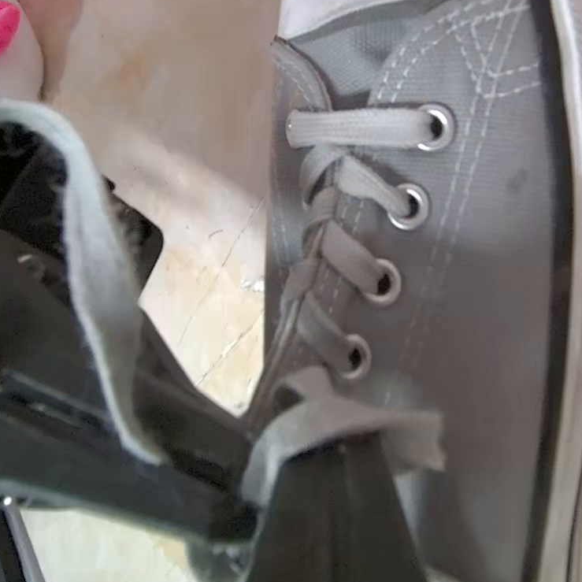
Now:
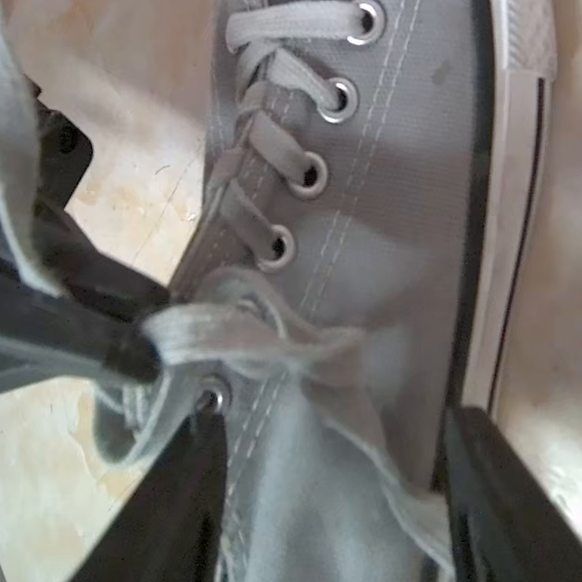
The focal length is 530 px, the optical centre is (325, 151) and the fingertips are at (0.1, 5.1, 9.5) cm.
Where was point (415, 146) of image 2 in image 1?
[491, 254]
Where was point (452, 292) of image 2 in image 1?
[535, 412]
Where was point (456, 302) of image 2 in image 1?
[539, 423]
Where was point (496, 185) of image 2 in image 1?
[577, 297]
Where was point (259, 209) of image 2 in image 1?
[335, 324]
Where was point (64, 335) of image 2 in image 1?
[167, 507]
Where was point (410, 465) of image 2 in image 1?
out of view
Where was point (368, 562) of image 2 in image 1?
out of view
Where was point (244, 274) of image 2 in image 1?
[327, 404]
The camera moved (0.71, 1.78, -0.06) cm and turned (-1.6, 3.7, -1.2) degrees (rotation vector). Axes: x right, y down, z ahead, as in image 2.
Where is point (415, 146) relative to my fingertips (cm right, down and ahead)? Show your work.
Match in image 1: (491, 254)
Lens distortion: small
Corrected for the turn = (491, 254) rotated by (1.6, -3.7, 1.2) degrees = (451, 240)
Shift in y = 240 - 146 = 94 px
Pixels from centre = 240 - 151 = 89 px
Depth = (focal length * move down - pixels from centre * move ahead) / shift = (530 * 1.78 - 89 * (-0.06)) / 94 = (943.4 - (-5.34)) / 94 = 948.74 / 94 = 10.1 cm
Right of the camera = (x - centre x) * depth / focal length = (415 - 325) * 10.1 / 530 = 1.7 cm
Down from the camera = (y - centre y) * depth / focal length = (146 - 151) * 10.1 / 530 = -0.1 cm
From the fingertips = (right, down, depth) - fingertips = (1.7, -0.1, 10.1) - (0.1, 5.1, 9.5) = (1.6, -5.2, 0.6) cm
If I closed now, would that point be between the fingertips? no
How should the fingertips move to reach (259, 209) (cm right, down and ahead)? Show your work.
Match in image 1: (335, 324)
Lens distortion: small, but non-square pixels can throw off triangulation
Depth by eye ~ 11.7 cm
Right of the camera = (x - centre x) * depth / focal length = (259 - 325) * 11.7 / 530 = -1.5 cm
Down from the camera = (y - centre y) * depth / focal length = (209 - 151) * 11.7 / 530 = 1.3 cm
From the fingertips = (right, down, depth) - fingertips = (-1.5, 1.3, 11.7) - (0.1, 5.1, 9.5) = (-1.6, -3.8, 2.2) cm
If I closed now, would that point be between the fingertips? no
